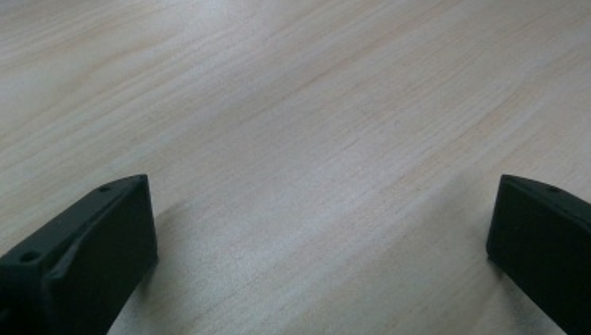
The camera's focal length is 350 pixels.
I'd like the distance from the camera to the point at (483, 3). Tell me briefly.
Roughly 146 mm from the viewpoint.
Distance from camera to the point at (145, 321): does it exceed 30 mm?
Yes
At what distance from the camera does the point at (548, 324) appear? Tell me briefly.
I'd say 91 mm.
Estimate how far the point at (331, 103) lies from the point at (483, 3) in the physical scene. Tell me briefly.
86 mm or so.
